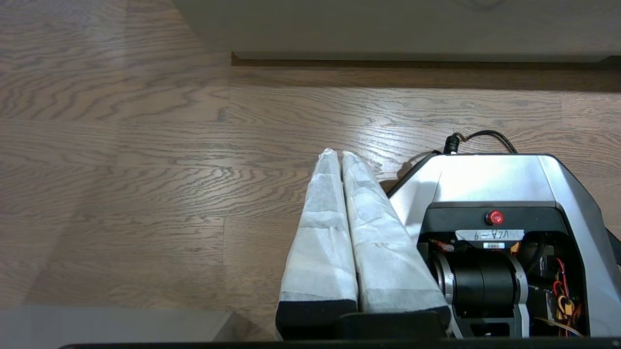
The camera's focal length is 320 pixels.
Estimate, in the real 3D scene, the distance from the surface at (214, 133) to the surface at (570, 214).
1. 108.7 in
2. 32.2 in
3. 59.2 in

2. 32.2 in

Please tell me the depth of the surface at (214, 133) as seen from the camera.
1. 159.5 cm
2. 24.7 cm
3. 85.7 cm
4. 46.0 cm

3. 85.7 cm

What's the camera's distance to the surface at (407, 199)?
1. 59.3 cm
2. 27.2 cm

1. 59.3 cm

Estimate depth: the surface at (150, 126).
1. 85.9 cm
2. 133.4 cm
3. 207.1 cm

1. 85.9 cm

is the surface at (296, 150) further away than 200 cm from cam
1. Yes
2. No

2. No

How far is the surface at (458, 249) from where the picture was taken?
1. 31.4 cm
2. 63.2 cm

2. 63.2 cm

